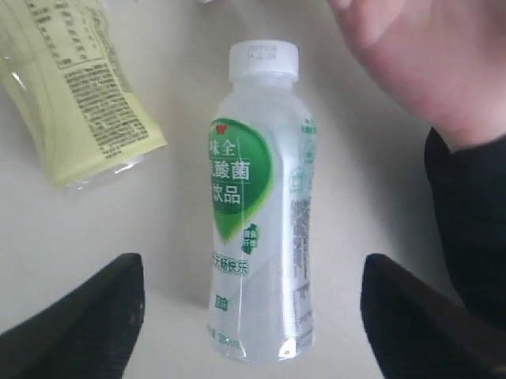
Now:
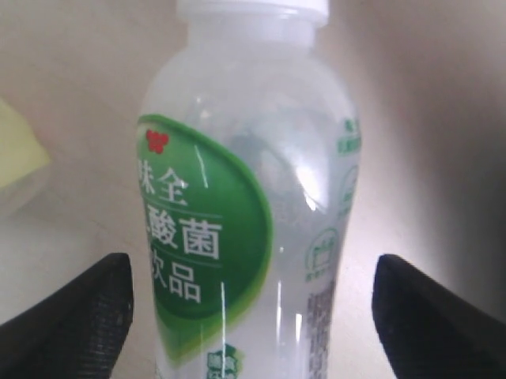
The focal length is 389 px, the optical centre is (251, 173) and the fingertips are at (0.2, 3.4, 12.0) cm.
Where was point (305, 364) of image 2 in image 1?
[291, 239]
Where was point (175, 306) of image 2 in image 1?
[227, 209]
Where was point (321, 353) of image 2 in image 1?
[300, 237]
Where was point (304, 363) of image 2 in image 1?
[291, 239]
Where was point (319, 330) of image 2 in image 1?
[297, 223]
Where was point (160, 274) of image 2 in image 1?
[219, 195]
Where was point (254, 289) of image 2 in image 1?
[265, 193]
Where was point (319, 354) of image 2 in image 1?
[299, 237]
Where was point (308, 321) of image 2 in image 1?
[291, 215]
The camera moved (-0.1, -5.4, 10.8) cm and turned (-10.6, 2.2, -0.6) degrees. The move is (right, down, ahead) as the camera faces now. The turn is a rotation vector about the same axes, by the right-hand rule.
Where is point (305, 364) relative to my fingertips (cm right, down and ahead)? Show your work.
In image 1: (291, 239)
Lens distortion: small
Corrected for the turn = (291, 239) rotated by (10.6, -2.2, 0.6) degrees = (275, 167)
Shift in y = 167 - 364 = -197 px
Pixels from centre = 167 - 173 = -6 px
Depth = (focal length * move down - pixels from centre * move ahead) / shift = (389 * (-5.4) - (-6) * 10.8) / (-197) = (-2100.6 - (-64.8)) / (-197) = -2035.8 / (-197) = 10.3 cm
Right of the camera = (x - centre x) * depth / focal length = (305 - 251) * 10.3 / 389 = 1.4 cm
Down from the camera = (y - centre y) * depth / focal length = (364 - 173) * 10.3 / 389 = 5.1 cm
Offset = (right, down, depth) - fingertips = (1.4, 5.1, 10.3) - (0.2, 3.4, 12.0) = (1.2, 1.7, -1.7) cm
Is that point where the fingertips would close? yes
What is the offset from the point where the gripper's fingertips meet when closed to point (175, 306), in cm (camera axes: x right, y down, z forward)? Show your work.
In image 1: (227, 209)
Lens distortion: small
Corrected for the turn = (227, 209) rotated by (10.6, -2.2, 0.6) degrees = (212, 136)
Shift in y = 136 - 306 = -170 px
Pixels from centre = 136 - 173 = -37 px
Depth = (focal length * move down - pixels from centre * move ahead) / shift = (389 * (-5.4) - (-37) * 10.8) / (-170) = (-2100.6 - (-399.6)) / (-170) = -1701 / (-170) = 10.0 cm
Right of the camera = (x - centre x) * depth / focal length = (175 - 251) * 10.0 / 389 = -2.0 cm
Down from the camera = (y - centre y) * depth / focal length = (306 - 173) * 10.0 / 389 = 3.4 cm
Offset = (right, down, depth) - fingertips = (-2.0, 3.4, 10.0) - (0.2, 3.4, 12.0) = (-2.2, 0.0, -2.0) cm
Is that point where the fingertips would close? maybe
